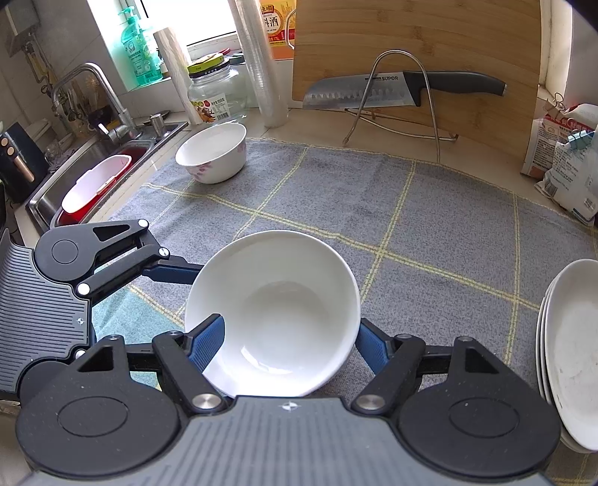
Input: Tell me which of the spot at pixel (308, 225) and the spot at pixel (76, 285) sits nearer to the lens. Reply in plain English.
Output: The spot at pixel (76, 285), by the look of it.
Input: The spot at pixel (320, 50) nearer to the lens than the spot at pixel (408, 347)? (Y/N)
Output: N
Input: For this image, determine the depth of the spot at pixel (322, 313). Reply in plain English.
Output: Depth: 161mm.
Input: What's the length of the vector from the spot at pixel (76, 285) to the spot at pixel (322, 313)? Reply in plain English.
Output: About 145mm, straight-line.
Input: The spot at pixel (274, 220) — depth? Reply in plain English.
Output: It's 317mm away.
Input: From this vantage point, how far off is the spot at pixel (343, 433)? Reply in plain English.
Output: Roughly 44mm.
Input: I'd like to know the distance between the spot at pixel (274, 220) and the spot at pixel (320, 50). Reply in plain English.
Output: I'd say 267mm.
Input: how far apart the spot at pixel (308, 225) and the spot at pixel (408, 347)
Reply in plain English.
Output: I'd say 226mm.
